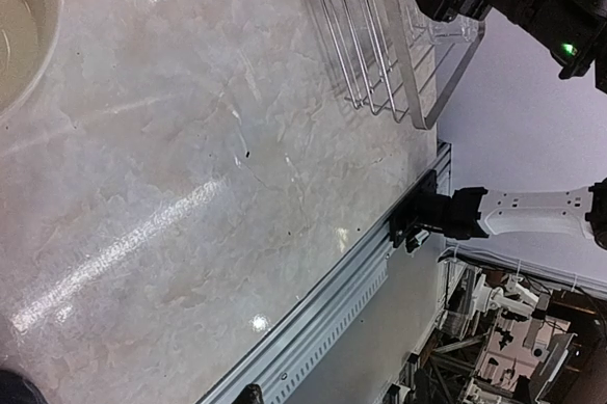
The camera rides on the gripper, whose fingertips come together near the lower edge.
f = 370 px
Ignoring left-right and up-down, how far ahead of the fingers along the gripper's pointing direction is the rack @ (398, 55)? Answer in inches. A rough figure will do.
Around 11 inches
Can you see if the rack @ (398, 55) is left of the fingertips? Yes or no?
No
Vertical misalignment, gripper frame, to the rack @ (398, 55): how much and which way? Answer in inches. A rough figure will do.
Up 3 inches
